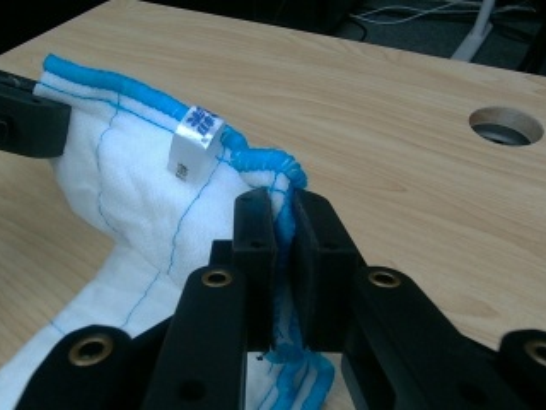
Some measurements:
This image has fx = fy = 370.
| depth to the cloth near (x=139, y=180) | 13 cm |
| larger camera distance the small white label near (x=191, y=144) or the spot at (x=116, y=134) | the spot at (x=116, y=134) |
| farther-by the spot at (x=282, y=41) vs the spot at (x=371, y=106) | 9 cm |
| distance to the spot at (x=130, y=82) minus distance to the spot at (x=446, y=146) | -16 cm |
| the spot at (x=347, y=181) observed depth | 27 cm |
